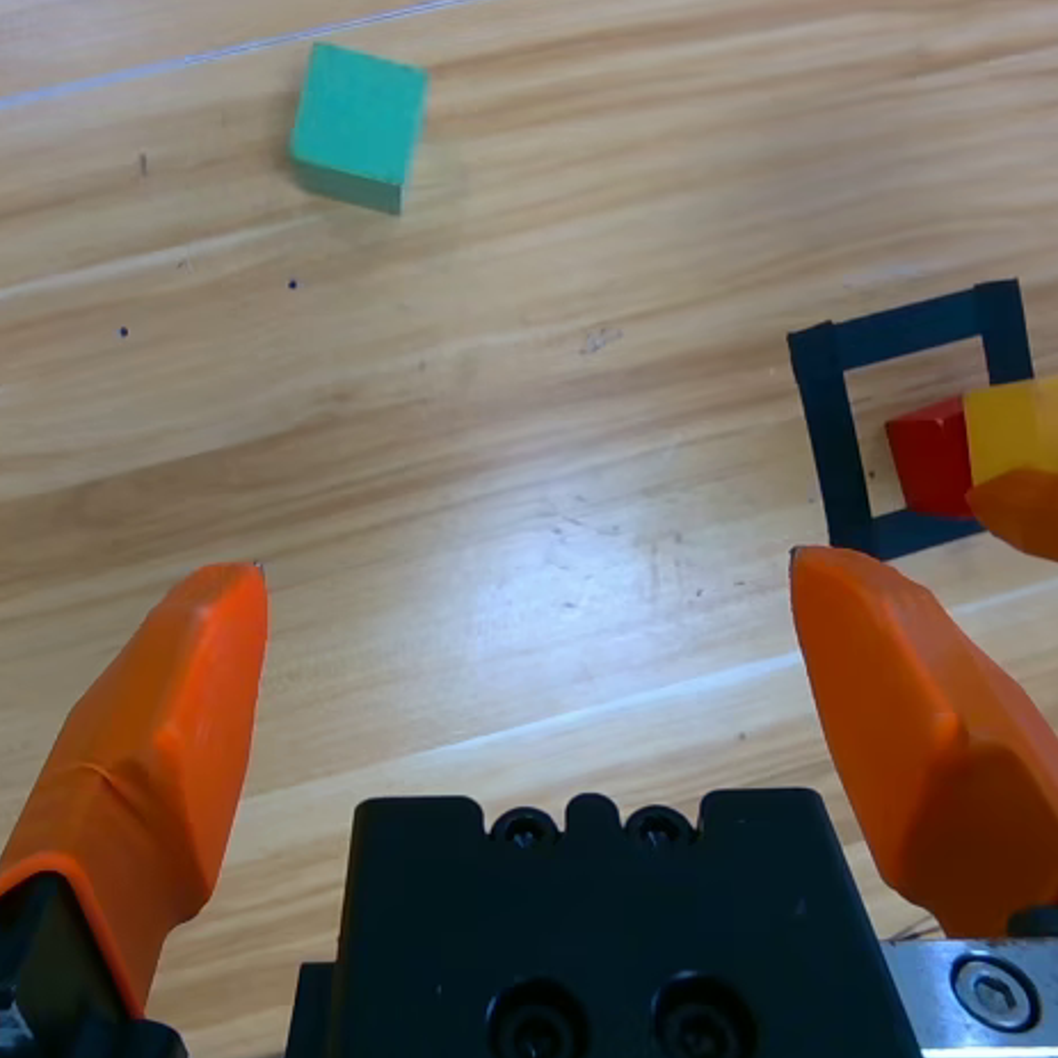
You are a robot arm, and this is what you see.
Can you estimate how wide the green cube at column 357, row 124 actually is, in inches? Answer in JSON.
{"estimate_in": 1.6}
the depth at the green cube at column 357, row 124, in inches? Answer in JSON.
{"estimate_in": 12.0}
